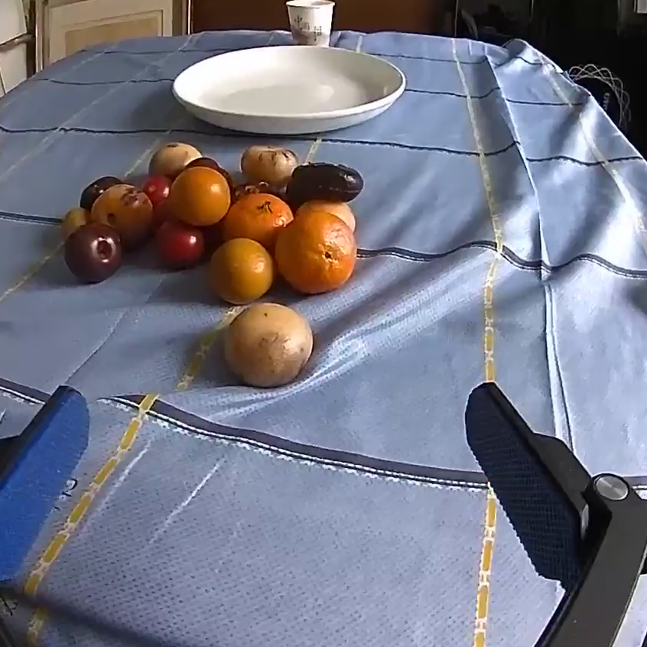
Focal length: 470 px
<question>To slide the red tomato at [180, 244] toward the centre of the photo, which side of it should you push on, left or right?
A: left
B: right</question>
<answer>A</answer>
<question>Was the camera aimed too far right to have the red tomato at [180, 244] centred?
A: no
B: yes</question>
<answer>B</answer>
